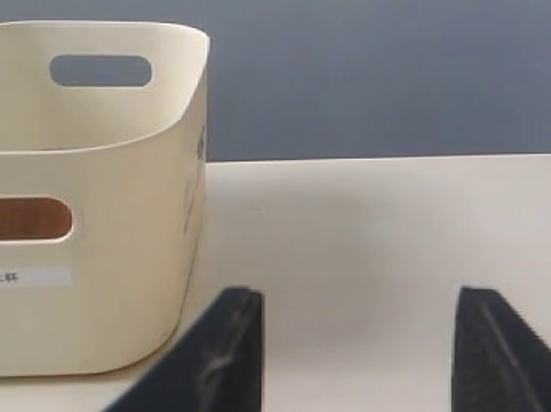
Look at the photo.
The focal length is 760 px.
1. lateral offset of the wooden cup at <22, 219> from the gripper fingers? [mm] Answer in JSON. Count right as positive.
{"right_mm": -218}
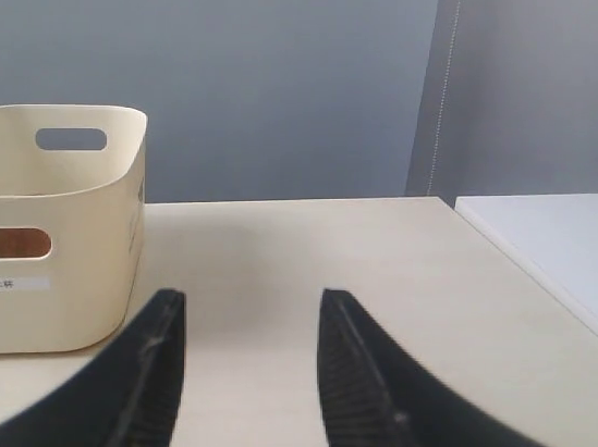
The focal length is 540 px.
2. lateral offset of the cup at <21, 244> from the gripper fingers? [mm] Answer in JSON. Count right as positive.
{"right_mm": -212}
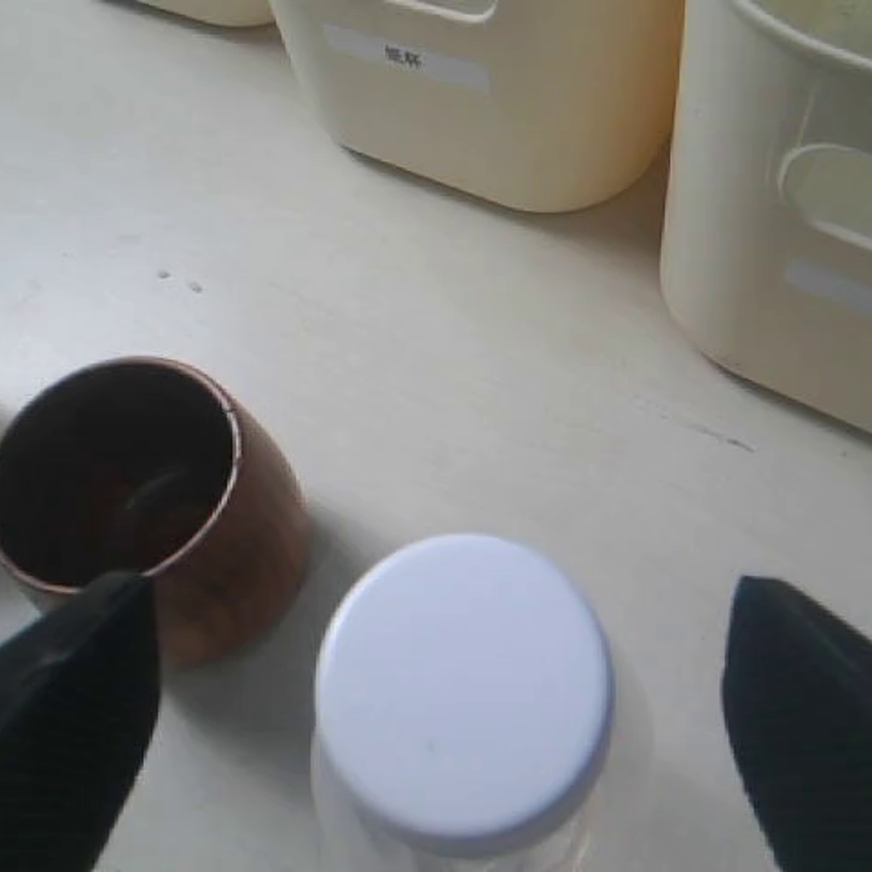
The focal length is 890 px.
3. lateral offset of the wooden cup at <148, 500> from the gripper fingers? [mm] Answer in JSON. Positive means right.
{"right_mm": -90}
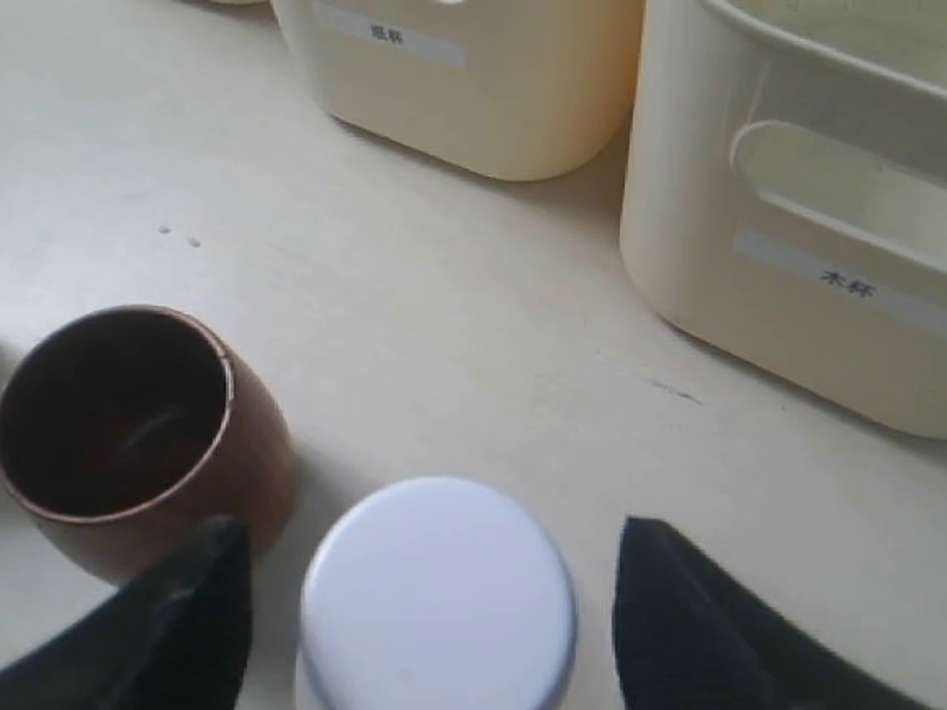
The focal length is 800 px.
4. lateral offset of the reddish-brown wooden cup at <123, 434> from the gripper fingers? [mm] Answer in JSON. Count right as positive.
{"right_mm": -101}
